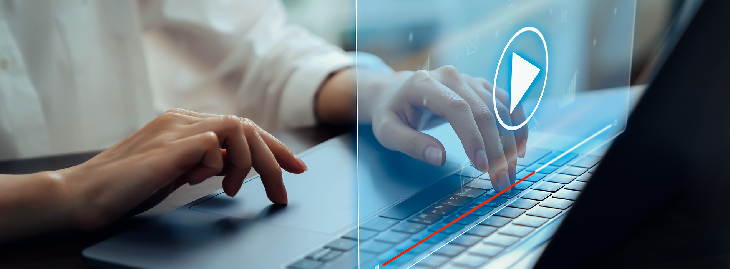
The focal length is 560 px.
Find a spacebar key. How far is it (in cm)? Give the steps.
Pixel: (423, 198)
Opposite edges: (380, 216), (459, 179)
Span in the image = √((459 − 380)² + (216 − 179)²) = 87 px
True span ≈ 7.0 cm
Depth = focal length × true span / span in the image = 560 × 7.0 / 87 = 45.1 cm
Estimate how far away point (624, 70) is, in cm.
66.4
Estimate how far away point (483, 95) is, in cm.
47.4
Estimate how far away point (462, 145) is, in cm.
45.5
